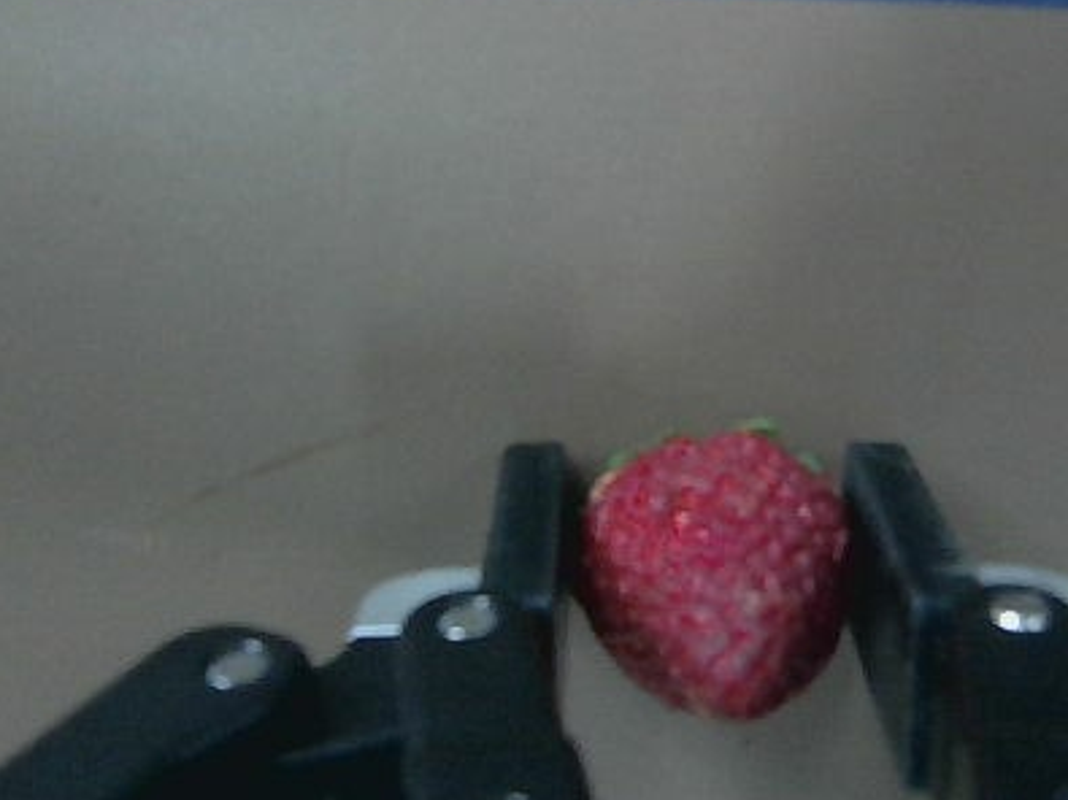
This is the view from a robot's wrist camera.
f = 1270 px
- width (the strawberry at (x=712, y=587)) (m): 0.028
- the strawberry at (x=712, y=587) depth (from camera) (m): 0.131
